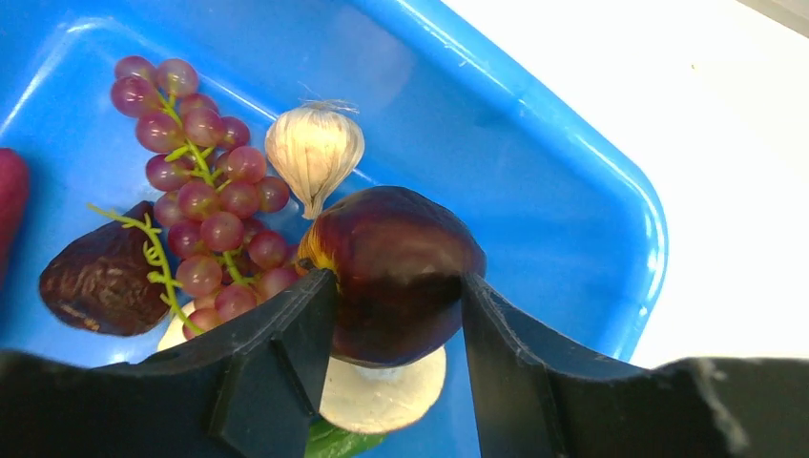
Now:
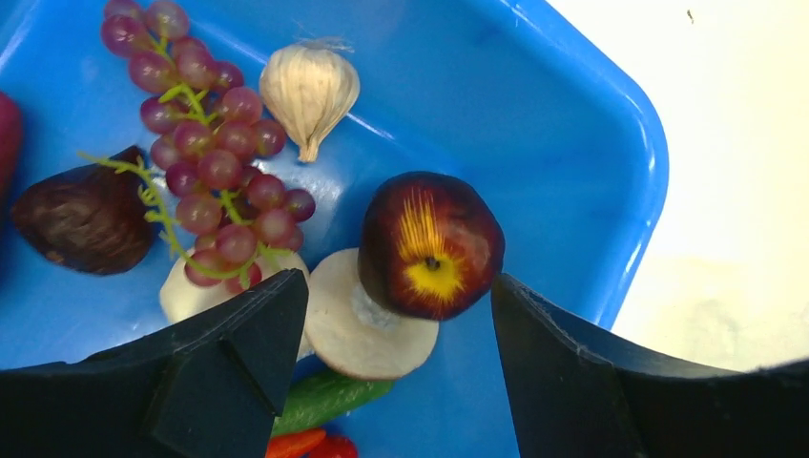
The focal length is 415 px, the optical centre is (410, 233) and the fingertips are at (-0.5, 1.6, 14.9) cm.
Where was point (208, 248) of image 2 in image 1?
[206, 307]
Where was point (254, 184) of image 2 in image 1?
[255, 242]
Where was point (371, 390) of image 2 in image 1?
[366, 441]
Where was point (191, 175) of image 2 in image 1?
[193, 235]
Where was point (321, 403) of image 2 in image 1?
[314, 453]
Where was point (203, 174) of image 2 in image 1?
[206, 235]
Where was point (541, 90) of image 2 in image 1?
[546, 170]
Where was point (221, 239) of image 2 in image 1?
[220, 303]
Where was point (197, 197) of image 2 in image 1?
[199, 259]
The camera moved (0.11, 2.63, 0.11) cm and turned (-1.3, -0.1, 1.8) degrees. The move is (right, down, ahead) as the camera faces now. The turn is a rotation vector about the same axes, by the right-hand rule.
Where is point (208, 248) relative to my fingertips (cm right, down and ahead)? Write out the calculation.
In image 1: (206, 307)
Lens distortion: small
Without the rotation = (206, 307) rotated by (1.3, 0.1, -1.8) degrees = (210, 304)
Parallax in y = 304 - 248 = 56 px
Pixels from centre = 304 - 233 = 71 px
Depth = (focal length × move down - pixels from centre × move ahead) / parallax = (415 × 2.63 - 71 × 0.11) / 56 = (1091.45 - 7.81) / 56 = 1083.64 / 56 = 19.4 cm
Right of the camera = (x - centre x) × depth / focal length = (208 - 410) × 19.4 / 415 = -9.4 cm
Down from the camera = (y - centre y) × depth / focal length = (248 - 233) × 19.4 / 415 = 0.7 cm
From the fingertips = (right, down, depth) - fingertips = (-9.4, 0.7, 19.4) - (-0.5, 1.6, 14.9) = (-8.9, -0.9, 4.5) cm
If I closed now, would that point be between the fingertips? no
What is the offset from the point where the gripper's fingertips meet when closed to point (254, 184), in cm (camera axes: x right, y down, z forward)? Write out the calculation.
In image 1: (255, 242)
Lens distortion: small
Without the rotation = (255, 242) rotated by (1.3, 0.1, -1.8) degrees = (256, 237)
Parallax in y = 237 - 184 = 53 px
Pixels from centre = 237 - 233 = 4 px
Depth = (focal length × move down - pixels from centre × move ahead) / parallax = (415 × 2.63 - 4 × 0.11) / 53 = (1091.45 - 0.44) / 53 = 1091.01 / 53 = 20.6 cm
Right of the camera = (x - centre x) × depth / focal length = (254 - 410) × 20.6 / 415 = -7.7 cm
Down from the camera = (y - centre y) × depth / focal length = (184 - 233) × 20.6 / 415 = -2.4 cm
From the fingertips = (right, down, depth) - fingertips = (-7.7, -2.4, 20.6) - (-0.5, 1.6, 14.9) = (-7.2, -4.0, 5.7) cm
If I closed now, would that point be between the fingertips? no
